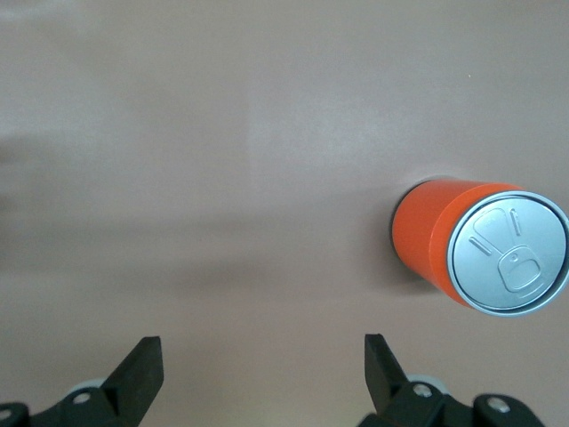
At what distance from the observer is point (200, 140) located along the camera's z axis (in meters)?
0.61

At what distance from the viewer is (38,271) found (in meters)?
0.64

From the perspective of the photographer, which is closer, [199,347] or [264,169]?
[264,169]

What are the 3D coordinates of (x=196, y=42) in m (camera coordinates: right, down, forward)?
(-0.154, -0.297, 0.587)

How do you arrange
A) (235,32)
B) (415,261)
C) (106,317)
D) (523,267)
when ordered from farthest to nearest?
(106,317) → (235,32) → (415,261) → (523,267)

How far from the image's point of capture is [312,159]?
2.023 ft

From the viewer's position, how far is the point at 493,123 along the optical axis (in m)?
0.61

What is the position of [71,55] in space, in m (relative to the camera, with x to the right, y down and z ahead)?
(-0.372, -0.275, 0.589)

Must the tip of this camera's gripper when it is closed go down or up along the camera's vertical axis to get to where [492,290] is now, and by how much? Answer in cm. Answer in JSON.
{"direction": "down", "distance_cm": 3.9}

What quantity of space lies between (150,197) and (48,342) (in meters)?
0.36

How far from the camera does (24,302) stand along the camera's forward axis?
65.0cm

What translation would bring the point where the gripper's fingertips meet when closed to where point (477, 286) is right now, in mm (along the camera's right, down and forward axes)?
(259, 34, 279)

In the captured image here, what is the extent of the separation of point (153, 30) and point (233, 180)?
0.29 meters

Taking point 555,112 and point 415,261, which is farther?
point 555,112

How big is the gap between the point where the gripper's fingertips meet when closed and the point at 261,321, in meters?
0.52

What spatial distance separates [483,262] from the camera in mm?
439

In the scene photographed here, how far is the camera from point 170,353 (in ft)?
2.19

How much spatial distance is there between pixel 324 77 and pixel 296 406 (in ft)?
2.07

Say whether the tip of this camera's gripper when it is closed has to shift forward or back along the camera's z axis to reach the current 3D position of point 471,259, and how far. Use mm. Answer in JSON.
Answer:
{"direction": "forward", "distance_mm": 275}

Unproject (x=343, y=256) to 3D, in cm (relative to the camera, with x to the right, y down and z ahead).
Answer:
(10.6, 7.8, 64.2)

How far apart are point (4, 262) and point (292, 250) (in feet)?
1.77

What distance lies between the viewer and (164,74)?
23.40 inches

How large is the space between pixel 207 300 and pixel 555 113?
28.22 inches

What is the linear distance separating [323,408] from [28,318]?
0.60m

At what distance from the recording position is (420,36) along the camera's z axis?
588mm

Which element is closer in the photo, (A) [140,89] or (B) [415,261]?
(B) [415,261]

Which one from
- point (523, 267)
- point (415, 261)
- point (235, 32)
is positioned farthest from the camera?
point (235, 32)
